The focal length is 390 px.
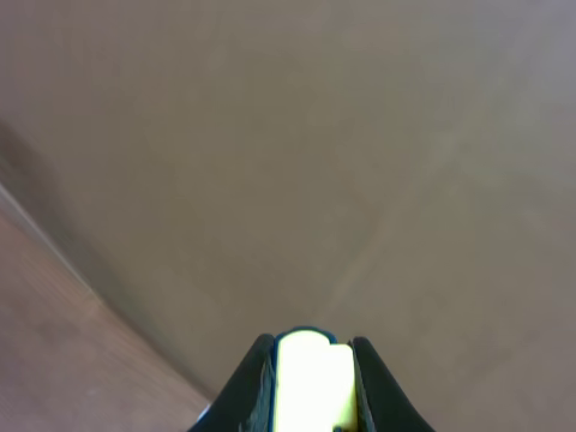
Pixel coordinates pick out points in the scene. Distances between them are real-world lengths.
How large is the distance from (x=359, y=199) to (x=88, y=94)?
1.157 ft

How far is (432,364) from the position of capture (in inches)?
13.02

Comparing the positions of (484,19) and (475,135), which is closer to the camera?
(484,19)

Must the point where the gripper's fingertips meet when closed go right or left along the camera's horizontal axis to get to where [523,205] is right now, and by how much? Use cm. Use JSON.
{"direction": "right", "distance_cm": 15.5}

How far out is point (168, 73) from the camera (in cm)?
39.2

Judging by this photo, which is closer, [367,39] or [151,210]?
[367,39]

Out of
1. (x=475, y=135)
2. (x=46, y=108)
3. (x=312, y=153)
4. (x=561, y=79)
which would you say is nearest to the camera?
(x=561, y=79)

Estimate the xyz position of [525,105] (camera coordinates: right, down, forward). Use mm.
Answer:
(152, -71, 237)

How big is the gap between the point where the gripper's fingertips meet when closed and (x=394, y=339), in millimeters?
275

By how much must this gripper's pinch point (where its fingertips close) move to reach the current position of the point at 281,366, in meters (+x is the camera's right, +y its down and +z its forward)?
(-0.009, -0.004, -0.016)

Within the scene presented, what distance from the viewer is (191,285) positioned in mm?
472

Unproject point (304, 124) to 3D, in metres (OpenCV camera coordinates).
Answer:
(0.014, -0.077, 0.327)

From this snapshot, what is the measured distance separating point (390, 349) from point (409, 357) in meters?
0.02

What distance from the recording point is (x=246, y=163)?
373 millimetres

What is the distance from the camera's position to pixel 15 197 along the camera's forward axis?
62.8 centimetres

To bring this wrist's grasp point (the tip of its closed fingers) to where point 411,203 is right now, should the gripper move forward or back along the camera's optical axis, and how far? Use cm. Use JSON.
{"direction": "forward", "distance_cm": 20.3}

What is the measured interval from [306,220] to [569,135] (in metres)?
0.21

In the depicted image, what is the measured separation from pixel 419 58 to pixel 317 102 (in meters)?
0.09

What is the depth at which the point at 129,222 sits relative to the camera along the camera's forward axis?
19.80 inches

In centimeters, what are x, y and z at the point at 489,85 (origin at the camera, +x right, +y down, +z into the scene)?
(13.2, -8.6, 24.4)

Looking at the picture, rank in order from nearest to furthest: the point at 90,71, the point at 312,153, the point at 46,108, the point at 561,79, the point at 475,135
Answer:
the point at 561,79
the point at 475,135
the point at 312,153
the point at 90,71
the point at 46,108

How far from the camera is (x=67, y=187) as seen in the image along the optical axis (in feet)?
1.82

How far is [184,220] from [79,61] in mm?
218

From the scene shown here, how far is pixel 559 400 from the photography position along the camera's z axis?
0.28 metres

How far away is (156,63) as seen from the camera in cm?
39.6

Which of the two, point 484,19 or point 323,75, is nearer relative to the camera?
point 484,19

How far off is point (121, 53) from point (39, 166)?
260 mm
